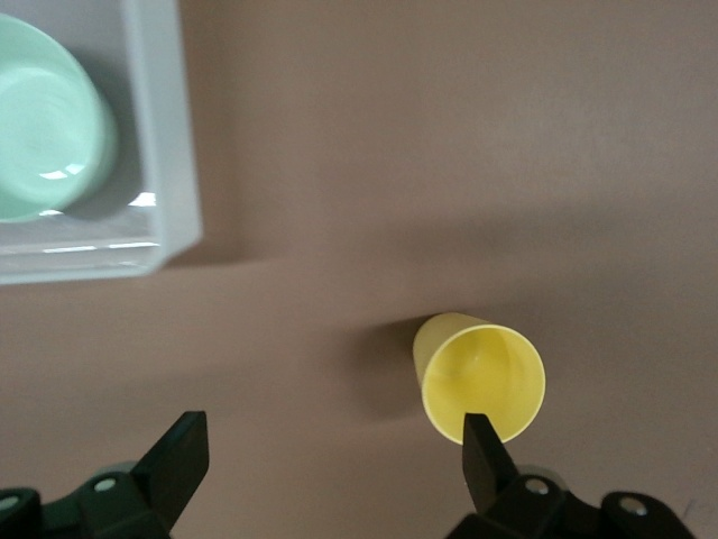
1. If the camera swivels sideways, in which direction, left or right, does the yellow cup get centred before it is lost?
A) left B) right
B
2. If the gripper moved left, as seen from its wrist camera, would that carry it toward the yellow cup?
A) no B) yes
A
